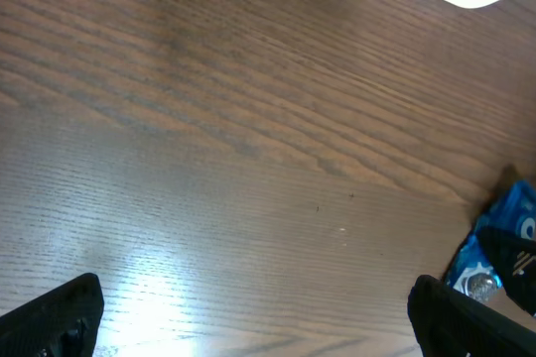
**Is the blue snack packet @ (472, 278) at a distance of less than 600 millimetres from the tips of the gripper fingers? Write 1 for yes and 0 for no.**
1

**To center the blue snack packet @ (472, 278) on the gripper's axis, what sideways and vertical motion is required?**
right 265 millimetres, down 204 millimetres

